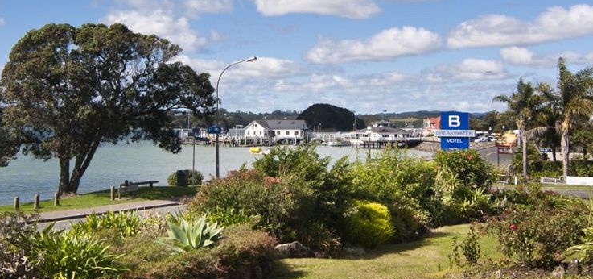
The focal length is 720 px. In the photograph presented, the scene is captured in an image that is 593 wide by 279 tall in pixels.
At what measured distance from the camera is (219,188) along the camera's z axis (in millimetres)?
16237

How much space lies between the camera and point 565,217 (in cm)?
1193

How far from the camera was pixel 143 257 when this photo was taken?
36.2 ft

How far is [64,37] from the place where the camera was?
3984 cm

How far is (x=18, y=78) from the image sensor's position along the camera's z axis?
38.3 meters

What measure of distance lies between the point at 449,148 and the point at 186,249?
17754 millimetres

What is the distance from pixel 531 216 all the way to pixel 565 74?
47.6 metres

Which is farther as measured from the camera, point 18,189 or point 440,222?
point 18,189

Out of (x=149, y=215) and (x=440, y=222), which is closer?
(x=149, y=215)

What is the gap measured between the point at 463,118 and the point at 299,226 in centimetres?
1932

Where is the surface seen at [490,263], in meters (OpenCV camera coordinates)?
(3.18, 2.05, 12.09)

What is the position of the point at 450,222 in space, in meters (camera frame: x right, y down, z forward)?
(4.98, 2.71, 23.89)

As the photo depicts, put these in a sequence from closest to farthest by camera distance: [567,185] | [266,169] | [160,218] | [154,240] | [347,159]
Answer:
[154,240] < [160,218] < [266,169] < [347,159] < [567,185]

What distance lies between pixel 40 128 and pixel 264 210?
27.4 m

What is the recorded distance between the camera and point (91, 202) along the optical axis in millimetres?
36073

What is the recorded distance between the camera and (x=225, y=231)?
1364 centimetres

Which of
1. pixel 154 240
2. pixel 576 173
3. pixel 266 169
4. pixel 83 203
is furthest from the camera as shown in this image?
pixel 576 173

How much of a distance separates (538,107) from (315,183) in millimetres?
43400

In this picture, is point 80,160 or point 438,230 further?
point 80,160

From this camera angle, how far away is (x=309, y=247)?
640 inches

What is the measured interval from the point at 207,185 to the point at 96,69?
25405mm

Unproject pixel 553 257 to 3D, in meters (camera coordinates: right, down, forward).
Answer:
(3.91, 1.82, 11.31)

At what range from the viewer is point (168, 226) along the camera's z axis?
1309cm
